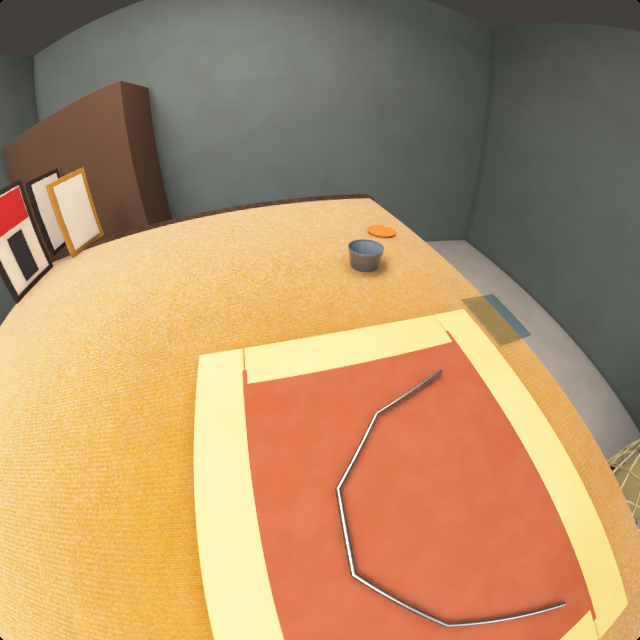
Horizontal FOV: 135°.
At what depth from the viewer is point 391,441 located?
333mm

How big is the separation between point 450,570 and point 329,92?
2.329 m

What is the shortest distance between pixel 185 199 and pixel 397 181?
175.2 cm

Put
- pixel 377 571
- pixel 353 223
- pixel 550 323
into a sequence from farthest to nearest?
pixel 550 323, pixel 353 223, pixel 377 571

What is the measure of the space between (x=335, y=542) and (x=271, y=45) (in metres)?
2.346

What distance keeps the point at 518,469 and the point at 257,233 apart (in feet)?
3.107

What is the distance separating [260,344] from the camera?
50.2cm

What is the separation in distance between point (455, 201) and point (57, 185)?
3052 mm

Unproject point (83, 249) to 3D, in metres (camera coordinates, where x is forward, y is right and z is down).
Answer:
(0.968, -1.193, -0.356)

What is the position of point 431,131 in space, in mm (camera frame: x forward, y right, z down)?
(1788, 951, -1608)

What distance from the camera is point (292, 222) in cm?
95.7

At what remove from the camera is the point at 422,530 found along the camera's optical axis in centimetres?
23.7

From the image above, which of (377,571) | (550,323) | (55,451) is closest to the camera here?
(377,571)

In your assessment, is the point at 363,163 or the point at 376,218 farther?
the point at 363,163

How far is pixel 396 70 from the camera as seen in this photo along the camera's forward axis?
4.592ft

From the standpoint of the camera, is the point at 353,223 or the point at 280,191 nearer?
the point at 353,223

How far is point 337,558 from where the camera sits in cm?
22.0

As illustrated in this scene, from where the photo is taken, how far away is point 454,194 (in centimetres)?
223.7

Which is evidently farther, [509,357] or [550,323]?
[550,323]

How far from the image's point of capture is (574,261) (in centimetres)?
135.0

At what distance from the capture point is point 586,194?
42.64 inches

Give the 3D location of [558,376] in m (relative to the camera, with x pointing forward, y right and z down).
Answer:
(1.238, 1.529, 0.362)

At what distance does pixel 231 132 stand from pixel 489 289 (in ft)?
7.651
